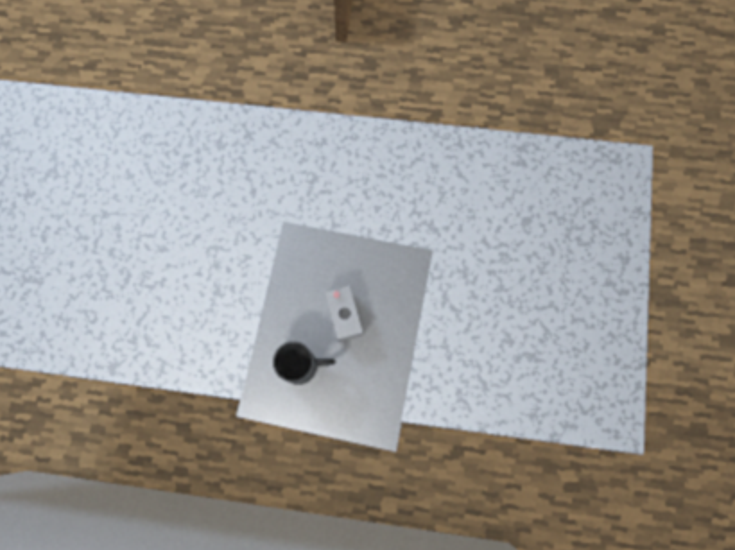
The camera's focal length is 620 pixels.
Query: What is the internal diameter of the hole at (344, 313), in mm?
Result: 23 millimetres.
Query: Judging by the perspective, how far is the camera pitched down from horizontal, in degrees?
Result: 78°.
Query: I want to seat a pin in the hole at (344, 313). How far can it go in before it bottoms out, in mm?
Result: 28 millimetres.
